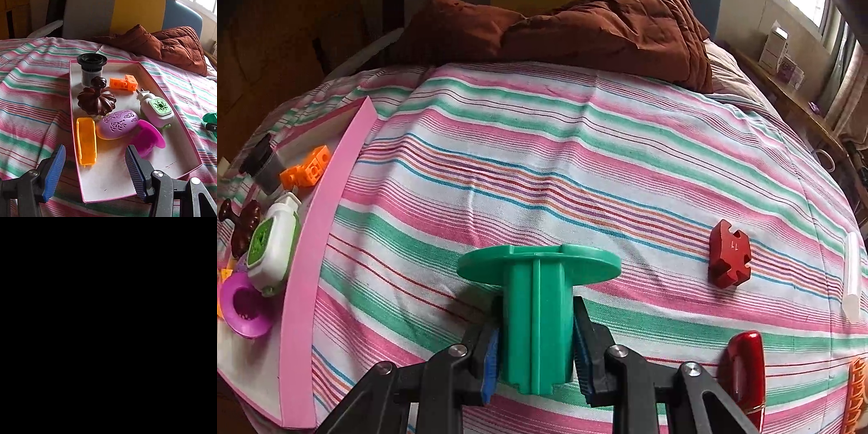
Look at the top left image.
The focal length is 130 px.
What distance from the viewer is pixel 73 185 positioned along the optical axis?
0.483 ft

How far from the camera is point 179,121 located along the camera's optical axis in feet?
0.734

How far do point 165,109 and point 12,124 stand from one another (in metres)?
0.266

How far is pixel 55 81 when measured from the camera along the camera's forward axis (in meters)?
0.287

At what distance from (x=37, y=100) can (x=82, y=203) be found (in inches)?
8.12

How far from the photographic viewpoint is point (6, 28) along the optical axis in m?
0.721

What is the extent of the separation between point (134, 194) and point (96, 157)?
71 mm

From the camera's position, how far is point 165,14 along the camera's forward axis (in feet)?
2.469

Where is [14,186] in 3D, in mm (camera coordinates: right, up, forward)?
(-57, -49, 57)

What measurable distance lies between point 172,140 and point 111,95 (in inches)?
5.48

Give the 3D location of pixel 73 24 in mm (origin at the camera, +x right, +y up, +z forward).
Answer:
(-250, 651, 858)

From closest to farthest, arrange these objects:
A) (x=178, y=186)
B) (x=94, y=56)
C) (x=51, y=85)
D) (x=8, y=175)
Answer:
1. (x=178, y=186)
2. (x=8, y=175)
3. (x=94, y=56)
4. (x=51, y=85)

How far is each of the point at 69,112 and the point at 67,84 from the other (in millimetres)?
85

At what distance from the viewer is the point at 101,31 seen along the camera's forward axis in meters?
0.884

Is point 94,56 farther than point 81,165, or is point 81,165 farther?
point 94,56

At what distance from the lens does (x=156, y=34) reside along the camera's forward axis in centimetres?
65.2

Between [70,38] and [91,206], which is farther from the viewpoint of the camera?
[70,38]

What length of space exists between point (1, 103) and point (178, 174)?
0.361 meters

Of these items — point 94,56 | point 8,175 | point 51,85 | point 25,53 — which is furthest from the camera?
point 25,53

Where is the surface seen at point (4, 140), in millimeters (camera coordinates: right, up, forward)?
(-168, -53, 165)

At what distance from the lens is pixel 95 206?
0.134 metres

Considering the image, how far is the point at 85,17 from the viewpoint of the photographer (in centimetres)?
82.1
